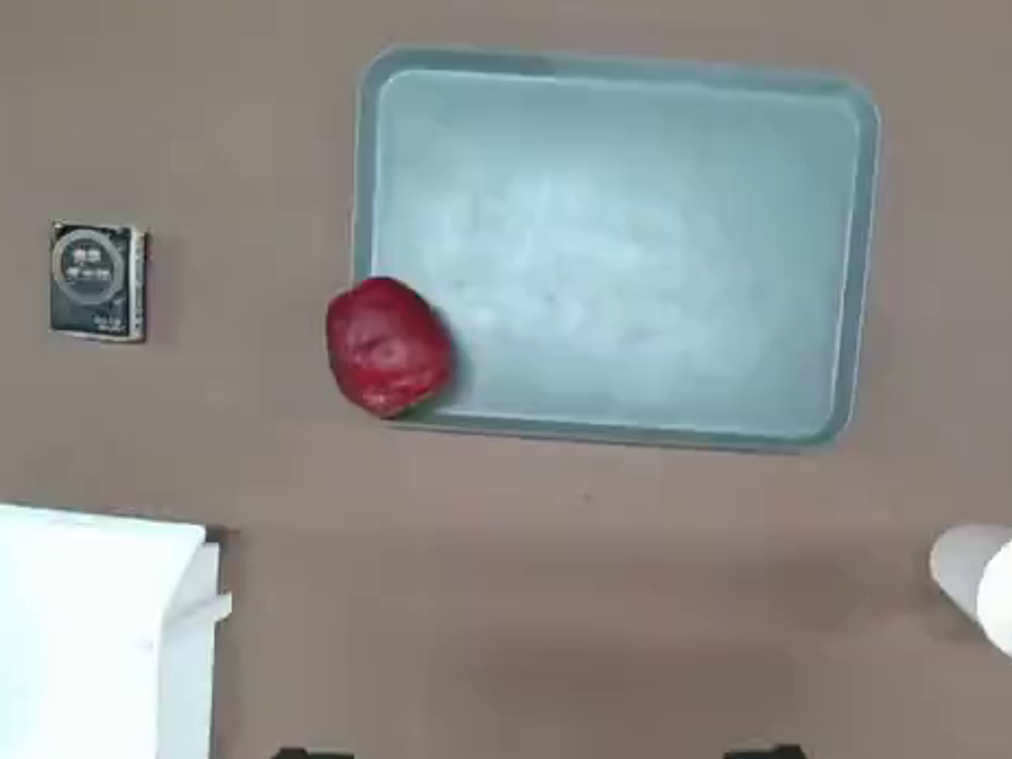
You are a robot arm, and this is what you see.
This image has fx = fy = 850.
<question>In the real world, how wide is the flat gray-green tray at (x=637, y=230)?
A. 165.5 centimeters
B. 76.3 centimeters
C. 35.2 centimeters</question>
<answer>C</answer>
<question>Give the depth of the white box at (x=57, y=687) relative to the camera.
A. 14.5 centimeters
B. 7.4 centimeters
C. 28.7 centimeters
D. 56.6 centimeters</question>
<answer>D</answer>
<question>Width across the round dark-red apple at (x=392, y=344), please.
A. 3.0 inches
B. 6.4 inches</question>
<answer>A</answer>
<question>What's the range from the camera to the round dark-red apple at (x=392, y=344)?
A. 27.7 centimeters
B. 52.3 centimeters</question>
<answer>B</answer>
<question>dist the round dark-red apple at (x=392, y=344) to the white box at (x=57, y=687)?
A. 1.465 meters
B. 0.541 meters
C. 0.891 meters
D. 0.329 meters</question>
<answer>D</answer>
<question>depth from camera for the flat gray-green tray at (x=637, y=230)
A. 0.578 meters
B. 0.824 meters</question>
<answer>A</answer>
